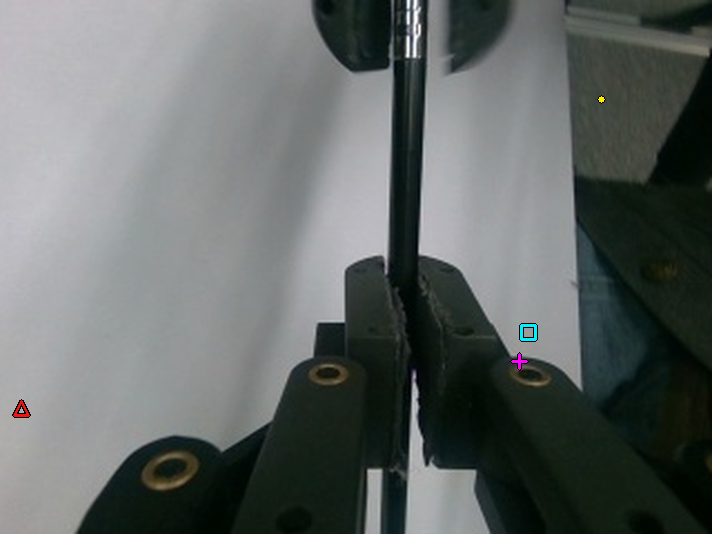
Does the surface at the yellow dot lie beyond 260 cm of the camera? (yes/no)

No

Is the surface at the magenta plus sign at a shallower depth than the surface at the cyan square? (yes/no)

Yes

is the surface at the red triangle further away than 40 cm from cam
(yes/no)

No

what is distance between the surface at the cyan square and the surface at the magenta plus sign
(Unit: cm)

12.3 cm

